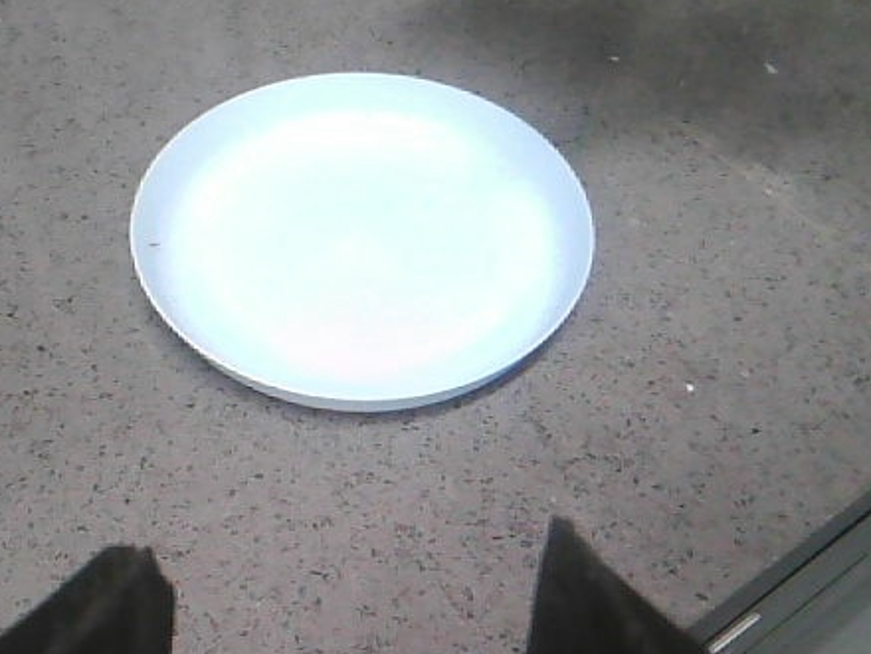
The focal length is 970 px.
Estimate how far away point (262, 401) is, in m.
0.358
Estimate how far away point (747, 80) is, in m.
0.477
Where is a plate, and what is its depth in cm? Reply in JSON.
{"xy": [361, 240], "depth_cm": 40.3}
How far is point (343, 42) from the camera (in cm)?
49.3
